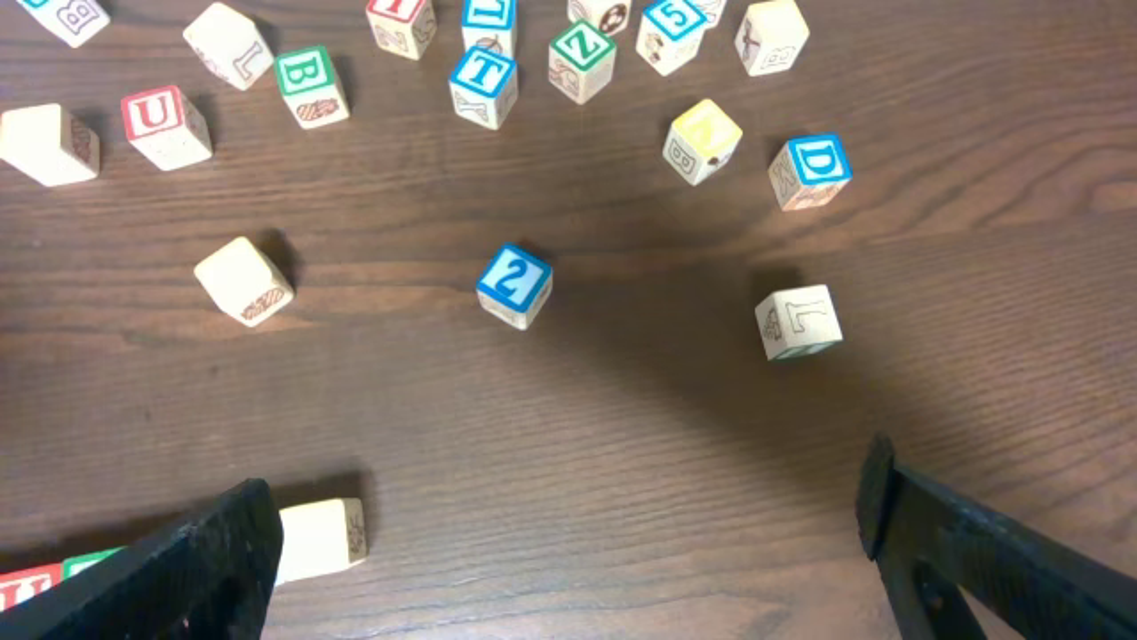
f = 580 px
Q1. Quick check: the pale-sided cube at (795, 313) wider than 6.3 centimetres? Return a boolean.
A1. false

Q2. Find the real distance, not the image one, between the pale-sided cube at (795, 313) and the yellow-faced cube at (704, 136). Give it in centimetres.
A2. 11

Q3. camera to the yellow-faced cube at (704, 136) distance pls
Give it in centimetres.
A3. 32

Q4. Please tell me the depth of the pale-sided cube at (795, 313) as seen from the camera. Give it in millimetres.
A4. 293

